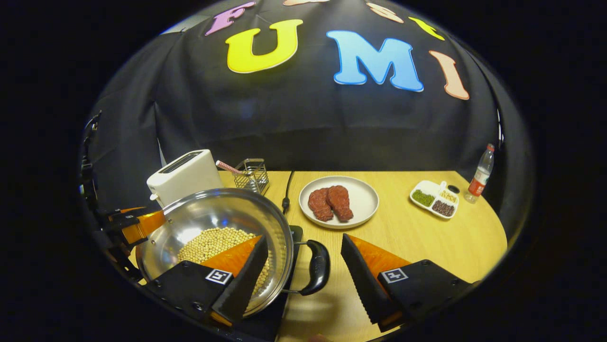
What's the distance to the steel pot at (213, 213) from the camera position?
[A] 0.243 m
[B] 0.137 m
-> A
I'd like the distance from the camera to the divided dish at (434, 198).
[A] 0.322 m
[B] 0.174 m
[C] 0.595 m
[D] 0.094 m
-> A
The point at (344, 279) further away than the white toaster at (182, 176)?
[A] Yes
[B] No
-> B
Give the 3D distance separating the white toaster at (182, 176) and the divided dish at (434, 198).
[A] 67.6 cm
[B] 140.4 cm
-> A
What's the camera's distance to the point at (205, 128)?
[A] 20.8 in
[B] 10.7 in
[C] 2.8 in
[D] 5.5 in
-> A
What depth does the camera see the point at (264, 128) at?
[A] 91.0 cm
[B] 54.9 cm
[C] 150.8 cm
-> B
